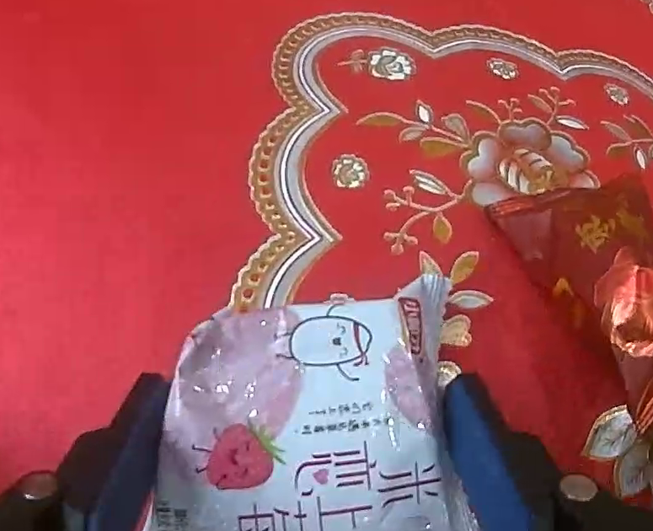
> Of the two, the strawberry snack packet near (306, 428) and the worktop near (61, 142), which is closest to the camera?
strawberry snack packet
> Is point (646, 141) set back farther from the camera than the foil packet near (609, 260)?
Yes
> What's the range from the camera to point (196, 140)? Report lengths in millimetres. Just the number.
151
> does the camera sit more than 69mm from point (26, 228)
Yes
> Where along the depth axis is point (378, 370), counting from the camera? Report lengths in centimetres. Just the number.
10.5
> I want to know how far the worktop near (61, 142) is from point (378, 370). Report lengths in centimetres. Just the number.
12.2
